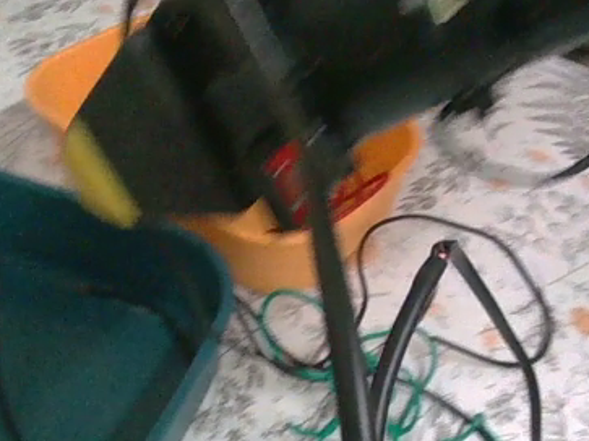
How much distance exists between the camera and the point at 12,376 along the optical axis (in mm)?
345

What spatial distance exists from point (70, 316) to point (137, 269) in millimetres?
49

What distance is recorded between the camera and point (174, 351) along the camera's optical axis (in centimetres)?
35.9

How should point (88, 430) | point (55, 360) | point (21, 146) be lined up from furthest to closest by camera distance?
point (21, 146) > point (55, 360) > point (88, 430)

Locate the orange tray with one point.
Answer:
[80, 81]

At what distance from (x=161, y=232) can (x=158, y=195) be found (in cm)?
14.8

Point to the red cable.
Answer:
(362, 193)

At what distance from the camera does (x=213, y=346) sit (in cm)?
29.1

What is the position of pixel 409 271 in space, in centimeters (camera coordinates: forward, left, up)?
(41.1, -7.6, -3.4)

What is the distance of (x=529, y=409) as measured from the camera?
0.340 m

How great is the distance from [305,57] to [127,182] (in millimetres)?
67

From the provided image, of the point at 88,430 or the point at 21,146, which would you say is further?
the point at 21,146

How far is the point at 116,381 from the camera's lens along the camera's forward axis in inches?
13.53

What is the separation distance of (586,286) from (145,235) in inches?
11.19

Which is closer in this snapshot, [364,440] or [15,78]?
[364,440]

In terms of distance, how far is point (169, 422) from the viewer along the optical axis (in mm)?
261

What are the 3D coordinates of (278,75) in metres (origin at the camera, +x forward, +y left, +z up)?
(0.158, 0.004, 0.035)

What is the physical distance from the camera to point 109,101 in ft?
0.610

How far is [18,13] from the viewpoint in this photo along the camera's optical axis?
0.614m
